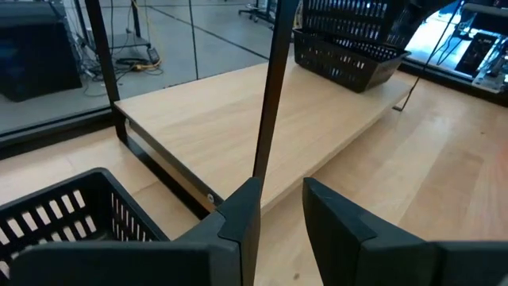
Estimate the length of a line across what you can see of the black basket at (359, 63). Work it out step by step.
True size ~ 6.6 cm
Opposite edges: (343, 85), (352, 39)
Size in the image = sqrt((352 - 343)**2 + (85 - 39)**2) = 47 px
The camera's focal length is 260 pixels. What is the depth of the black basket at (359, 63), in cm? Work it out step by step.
Depth = focal length * true size / size in the image = 260 * 6.6 / 47 = 36.5 cm
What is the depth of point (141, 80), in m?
2.44
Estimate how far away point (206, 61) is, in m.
3.08
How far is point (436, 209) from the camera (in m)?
0.27
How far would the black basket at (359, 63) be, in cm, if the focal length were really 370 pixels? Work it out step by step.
Depth = focal length * true size / size in the image = 370 * 6.6 / 47 = 52.0 cm
